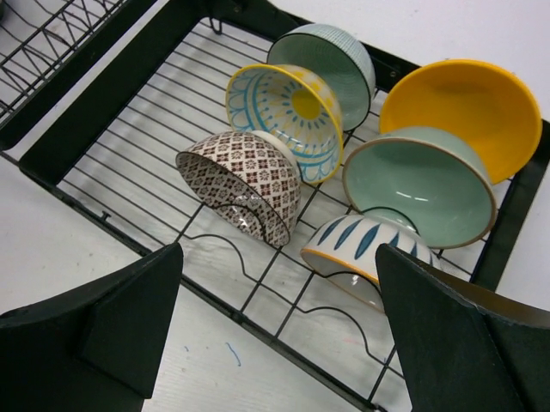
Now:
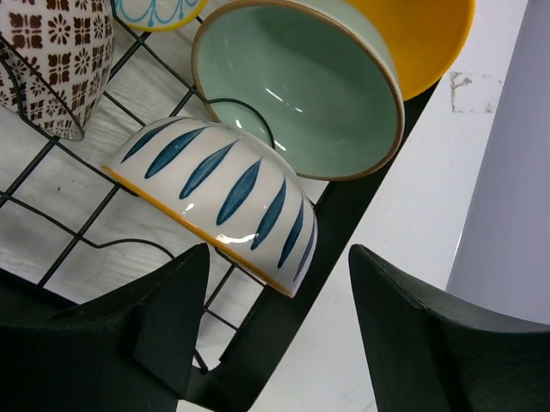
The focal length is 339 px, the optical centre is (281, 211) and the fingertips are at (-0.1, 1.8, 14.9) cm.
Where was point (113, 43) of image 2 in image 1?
[299, 189]
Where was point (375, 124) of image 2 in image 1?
[476, 201]
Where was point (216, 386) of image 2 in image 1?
out of view
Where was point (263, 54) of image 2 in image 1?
[388, 172]
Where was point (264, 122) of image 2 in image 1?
[404, 216]
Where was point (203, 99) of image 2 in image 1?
[358, 212]
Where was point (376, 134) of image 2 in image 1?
[477, 208]
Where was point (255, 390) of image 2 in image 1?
out of view
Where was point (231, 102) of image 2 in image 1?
[377, 209]
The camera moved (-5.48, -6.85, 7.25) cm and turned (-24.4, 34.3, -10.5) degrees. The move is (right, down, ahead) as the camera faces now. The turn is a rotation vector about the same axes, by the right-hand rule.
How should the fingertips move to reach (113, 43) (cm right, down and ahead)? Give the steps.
In image 1: (299, 189)
Lens distortion: small
With the camera's turn undone = (299, 189) rotated by (24.4, -34.3, 10.5) degrees = (81, -12)
Shift in y = -12 - 43 = -55 px
Pixels from centre = -12 - 211 = -223 px
Depth = (focal length × move down - pixels from centre × move ahead) / shift = (339 × (-6.85) - (-223) × 7.25) / (-55) = (-2322.15 - (-1616.75)) / (-55) = -705.4 / (-55) = 12.8 cm
Right of the camera ≈ -6.5 cm
Down from the camera ≈ -6.5 cm
Offset = (right, down, depth) - fingertips = (-6.5, -6.5, 12.8) - (-0.1, 1.8, 14.9) = (-6.4, -8.3, -2.1) cm
Between the fingers? no
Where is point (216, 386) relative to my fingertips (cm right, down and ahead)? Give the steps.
In image 1: out of view, so can't triangulate
Depth by eye ≈ 20.9 cm
Right of the camera = (x - centre x) × depth / focal length = (216 - 281) × 20.9 / 339 = -4.0 cm
Down from the camera = (y - centre y) × depth / focal length = (386 - 211) × 20.9 / 339 = 10.8 cm
Offset = (right, down, depth) - fingertips = (-4.0, 10.8, 20.9) - (-0.1, 1.8, 14.9) = (-3.9, 9.0, 6.0) cm
Between the fingers? no
